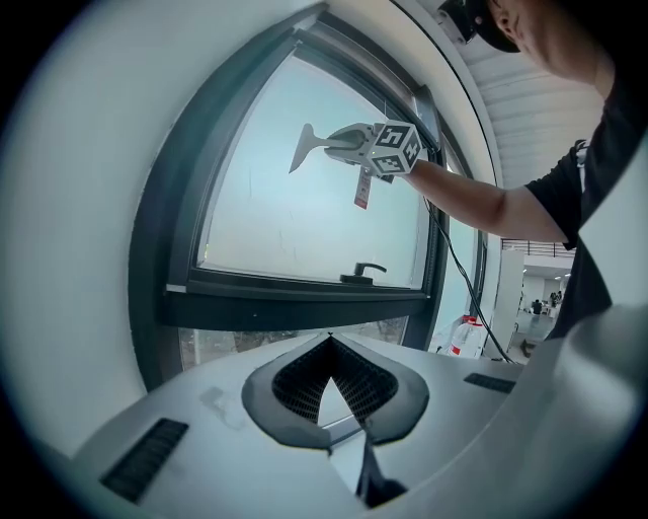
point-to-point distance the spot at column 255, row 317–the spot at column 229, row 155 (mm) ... 326
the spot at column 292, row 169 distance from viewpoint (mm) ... 330
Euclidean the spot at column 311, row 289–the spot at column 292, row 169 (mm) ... 283
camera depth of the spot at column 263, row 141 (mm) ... 299
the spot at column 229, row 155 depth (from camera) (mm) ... 243
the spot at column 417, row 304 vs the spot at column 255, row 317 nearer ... spot at column 255, row 317
